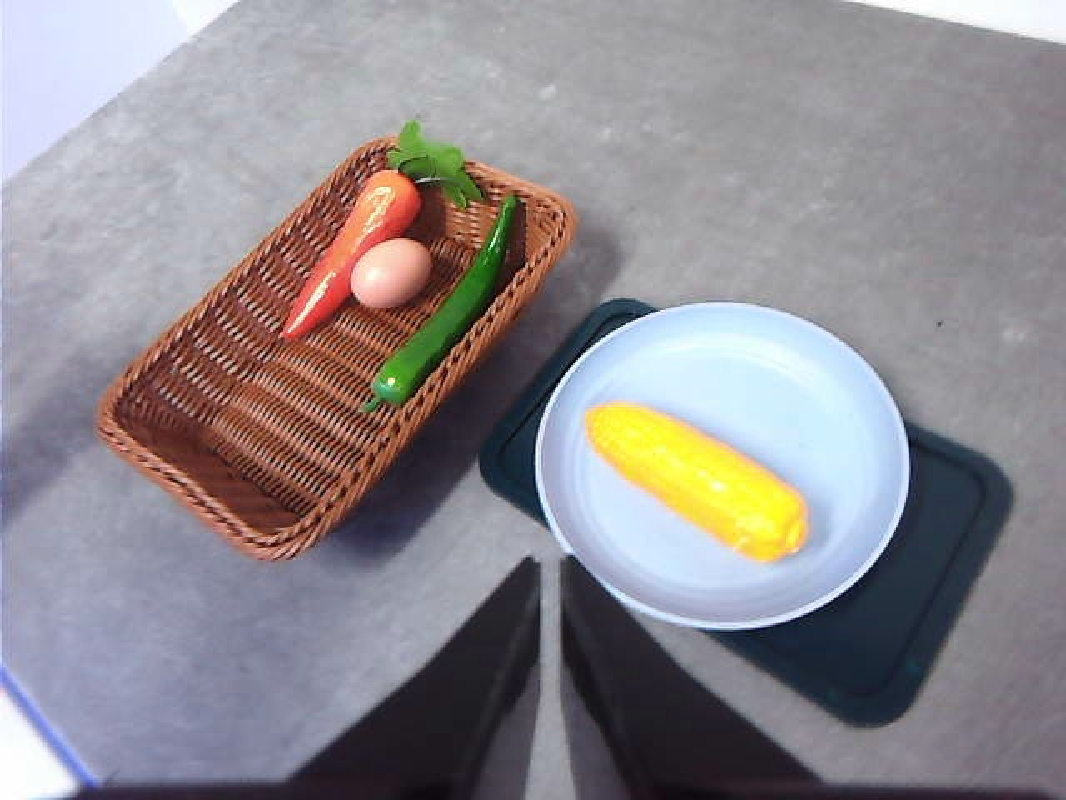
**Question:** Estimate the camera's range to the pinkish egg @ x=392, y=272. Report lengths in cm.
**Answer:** Roughly 50.6cm

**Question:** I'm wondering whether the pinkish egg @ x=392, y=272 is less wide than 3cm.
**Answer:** Nope

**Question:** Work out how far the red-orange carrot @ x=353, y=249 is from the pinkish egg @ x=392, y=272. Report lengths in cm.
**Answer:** Roughly 3.8cm

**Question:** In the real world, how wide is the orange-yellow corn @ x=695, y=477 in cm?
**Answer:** Roughly 4.3cm

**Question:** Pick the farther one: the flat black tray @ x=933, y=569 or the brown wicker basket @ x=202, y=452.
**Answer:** The brown wicker basket

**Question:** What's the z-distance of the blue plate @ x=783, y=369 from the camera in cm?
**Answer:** Roughly 45.2cm

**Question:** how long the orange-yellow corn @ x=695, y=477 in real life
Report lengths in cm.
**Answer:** Roughly 13.6cm

